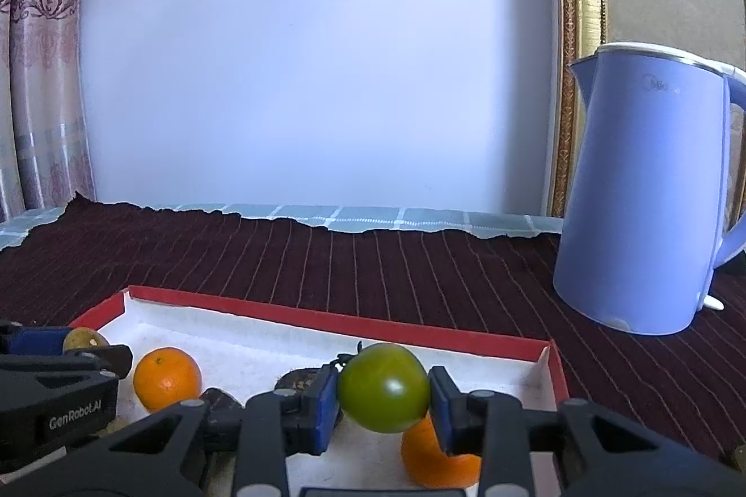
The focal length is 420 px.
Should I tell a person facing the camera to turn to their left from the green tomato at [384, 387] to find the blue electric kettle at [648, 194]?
Yes.
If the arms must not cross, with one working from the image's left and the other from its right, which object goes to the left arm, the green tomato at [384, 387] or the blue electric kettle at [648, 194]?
The green tomato.
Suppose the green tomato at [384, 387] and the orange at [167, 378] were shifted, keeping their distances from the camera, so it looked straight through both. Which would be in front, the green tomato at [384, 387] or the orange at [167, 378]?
The green tomato.
